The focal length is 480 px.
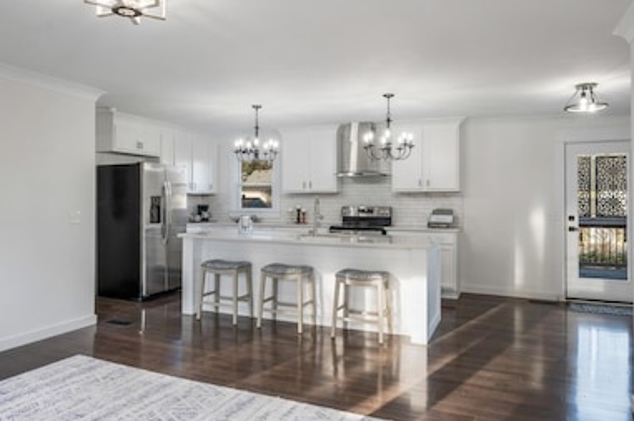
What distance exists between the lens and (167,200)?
646cm

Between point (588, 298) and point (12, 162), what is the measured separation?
6817 millimetres

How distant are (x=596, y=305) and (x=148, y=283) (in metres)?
5.71

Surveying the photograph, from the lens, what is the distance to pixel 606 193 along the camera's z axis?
6.37 metres

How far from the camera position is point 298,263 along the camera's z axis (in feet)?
16.9

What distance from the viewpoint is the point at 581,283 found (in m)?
6.42

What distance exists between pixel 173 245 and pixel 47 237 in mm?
2262

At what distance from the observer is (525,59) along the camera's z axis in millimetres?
3904

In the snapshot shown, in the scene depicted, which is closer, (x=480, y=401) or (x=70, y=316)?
(x=480, y=401)

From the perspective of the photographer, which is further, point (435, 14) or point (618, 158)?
point (618, 158)

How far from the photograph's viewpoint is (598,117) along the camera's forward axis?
20.6 ft

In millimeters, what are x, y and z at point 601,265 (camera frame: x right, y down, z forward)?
(3661, 698, 6396)

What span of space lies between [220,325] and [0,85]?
3.04 meters

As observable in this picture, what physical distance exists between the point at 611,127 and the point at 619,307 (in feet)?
7.43

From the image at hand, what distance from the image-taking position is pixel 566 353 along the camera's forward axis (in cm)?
430

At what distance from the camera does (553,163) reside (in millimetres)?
6472

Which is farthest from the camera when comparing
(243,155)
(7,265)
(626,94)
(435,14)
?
(243,155)

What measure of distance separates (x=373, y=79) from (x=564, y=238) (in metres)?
3.71

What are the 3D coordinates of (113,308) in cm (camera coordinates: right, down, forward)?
(-246, 118, 566)

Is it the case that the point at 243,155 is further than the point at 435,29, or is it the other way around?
the point at 243,155

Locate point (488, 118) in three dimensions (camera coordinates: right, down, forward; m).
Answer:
(2.36, -1.28, 6.71)

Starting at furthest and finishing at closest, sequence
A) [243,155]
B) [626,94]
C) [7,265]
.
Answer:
[243,155] → [626,94] → [7,265]

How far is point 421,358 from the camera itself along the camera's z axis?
409cm
